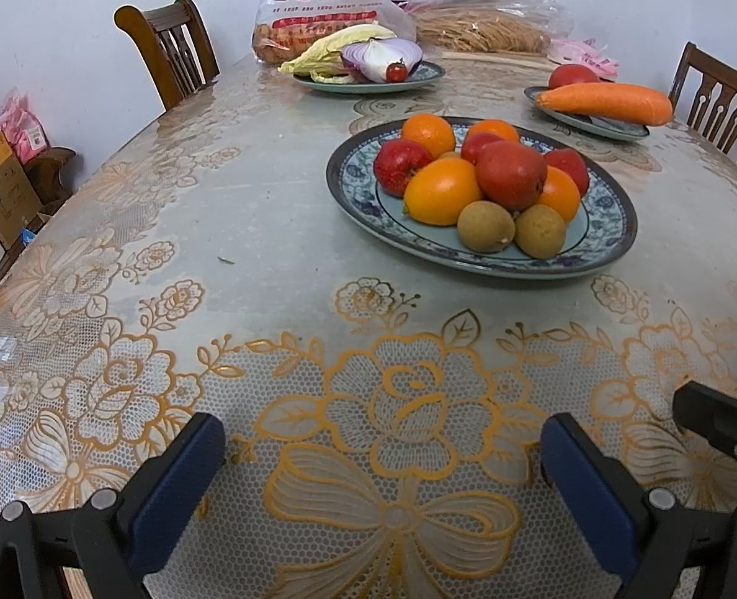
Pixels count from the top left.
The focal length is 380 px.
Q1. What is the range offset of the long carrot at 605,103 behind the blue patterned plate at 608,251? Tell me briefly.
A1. Just about 0.129 metres.

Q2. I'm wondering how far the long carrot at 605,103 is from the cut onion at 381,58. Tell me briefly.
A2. Just about 0.227 metres.

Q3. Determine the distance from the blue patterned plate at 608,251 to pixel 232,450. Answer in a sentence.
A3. I'd say 0.176 metres.

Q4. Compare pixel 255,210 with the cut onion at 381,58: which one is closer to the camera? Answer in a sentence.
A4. The nearer one is pixel 255,210.

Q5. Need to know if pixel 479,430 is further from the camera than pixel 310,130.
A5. No

